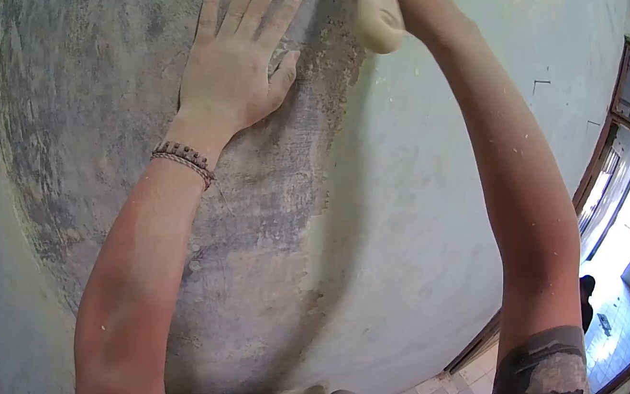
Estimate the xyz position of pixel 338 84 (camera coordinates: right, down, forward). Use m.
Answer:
(0.027, -0.128, 0.319)

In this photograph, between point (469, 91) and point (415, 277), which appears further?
point (415, 277)

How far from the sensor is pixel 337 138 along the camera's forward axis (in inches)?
14.06

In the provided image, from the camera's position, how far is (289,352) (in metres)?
0.614

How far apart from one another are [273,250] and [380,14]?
341mm

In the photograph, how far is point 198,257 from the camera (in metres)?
0.371

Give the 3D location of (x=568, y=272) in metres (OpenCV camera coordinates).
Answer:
(0.187, 0.055, 0.152)

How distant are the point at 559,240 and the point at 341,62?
0.277m

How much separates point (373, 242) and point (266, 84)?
1.096 feet

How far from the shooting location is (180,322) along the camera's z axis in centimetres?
42.8

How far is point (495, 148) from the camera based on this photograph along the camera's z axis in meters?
0.186

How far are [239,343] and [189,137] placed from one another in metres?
0.451

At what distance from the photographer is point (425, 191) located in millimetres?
474

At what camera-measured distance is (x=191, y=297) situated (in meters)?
0.407

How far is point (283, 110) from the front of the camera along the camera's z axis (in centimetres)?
31.1

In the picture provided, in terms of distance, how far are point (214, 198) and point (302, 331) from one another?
15.09 inches

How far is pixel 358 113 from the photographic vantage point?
0.348m

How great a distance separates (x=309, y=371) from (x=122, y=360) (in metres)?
0.720

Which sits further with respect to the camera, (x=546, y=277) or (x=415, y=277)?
(x=415, y=277)

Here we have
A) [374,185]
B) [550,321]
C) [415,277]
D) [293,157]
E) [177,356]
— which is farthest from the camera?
[415,277]

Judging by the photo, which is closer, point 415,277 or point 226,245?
point 226,245

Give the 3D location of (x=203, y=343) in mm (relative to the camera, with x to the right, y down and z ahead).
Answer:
(-211, 278, 481)

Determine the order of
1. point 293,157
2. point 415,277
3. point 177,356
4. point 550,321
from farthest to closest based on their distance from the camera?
point 415,277
point 177,356
point 293,157
point 550,321
